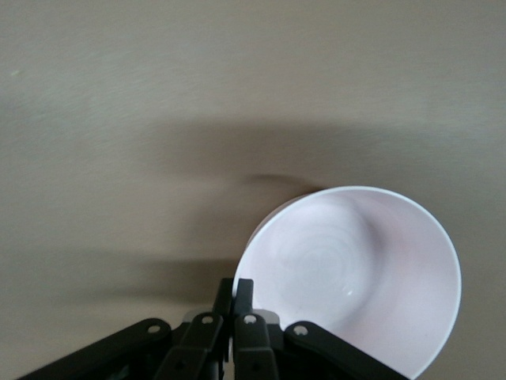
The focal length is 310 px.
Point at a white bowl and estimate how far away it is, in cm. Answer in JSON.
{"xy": [356, 260], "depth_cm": 18.0}
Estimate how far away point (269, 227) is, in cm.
16.9
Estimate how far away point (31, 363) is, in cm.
17.4
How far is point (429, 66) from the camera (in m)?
0.17
